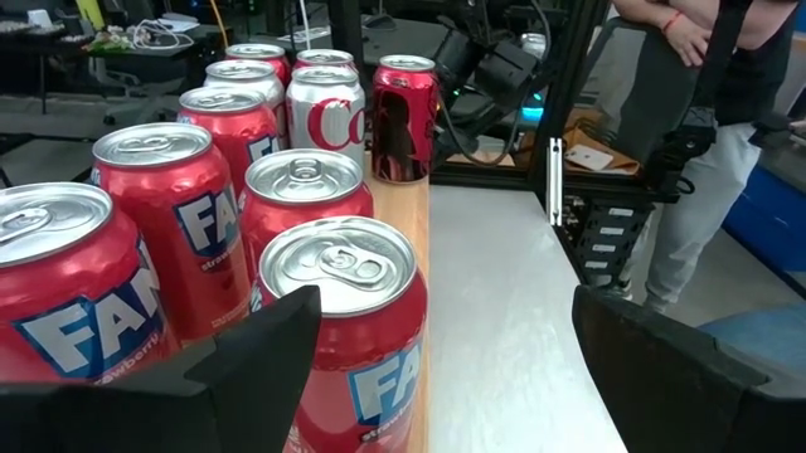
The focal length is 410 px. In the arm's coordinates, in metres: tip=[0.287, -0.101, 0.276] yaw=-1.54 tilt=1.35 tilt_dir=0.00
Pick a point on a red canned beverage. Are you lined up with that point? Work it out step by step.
Red canned beverage: at (85, 329)
Spot straight below the gripper: below the picture
Error right in the picture ~ -0.123 m
Error up in the picture ~ 0.024 m
Picture right, in the arm's axes = (cos(yaw), sin(yaw)) = (cos(-1.54), sin(-1.54)) = (0.031, -1.000)
Picture up, in the arm's axes = (-sin(yaw), cos(yaw)) = (1.000, 0.031)
Move = error right * picture right + error up * picture up = -0.123 * (0.031, -1.000) + 0.024 * (1.000, 0.031) = (0.020, 0.124) m
New position = tip + move = (0.287, -0.101) + (0.020, 0.124) = (0.307, 0.023) m
Distance to move = sqrt(0.020**2 + 0.124**2) = 0.126 m
Lined up (within 0.02 m)? 0.126 >= 0.02, so no
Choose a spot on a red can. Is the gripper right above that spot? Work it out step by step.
Red can: at (407, 88)
Spot straight below the gripper: below the picture
Error right in the picture ~ -0.007 m
Error up in the picture ~ 0.309 m
Picture right, in the arm's axes = (cos(yaw), sin(yaw)) = (cos(-1.54), sin(-1.54)) = (0.031, -1.000)
Picture up, in the arm's axes = (-sin(yaw), cos(yaw)) = (1.000, 0.031)
Move = error right * picture right + error up * picture up = -0.007 * (0.031, -1.000) + 0.309 * (1.000, 0.031) = (0.309, 0.017) m
New position = tip + move = (0.287, -0.101) + (0.309, 0.017) = (0.596, -0.084) m
Distance to move = sqrt(0.309**2 + 0.017**2) = 0.309 m
Lined up (within 0.02 m)? 0.309 >= 0.02, so no
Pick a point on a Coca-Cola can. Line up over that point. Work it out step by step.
Coca-Cola can: at (325, 100)
Spot straight below the gripper: below the picture
Error right in the picture ~ -0.073 m
Error up in the picture ~ 0.243 m
Picture right, in the arm's axes = (cos(yaw), sin(yaw)) = (cos(-1.54), sin(-1.54)) = (0.031, -1.000)
Picture up, in the arm's axes = (-sin(yaw), cos(yaw)) = (1.000, 0.031)
Move = error right * picture right + error up * picture up = -0.073 * (0.031, -1.000) + 0.243 * (1.000, 0.031) = (0.241, 0.081) m
New position = tip + move = (0.287, -0.101) + (0.241, 0.081) = (0.528, -0.020) m
Distance to move = sqrt(0.241**2 + 0.081**2) = 0.254 m
Lined up to begin with (within 0.02 m)? 0.254 >= 0.02, so no
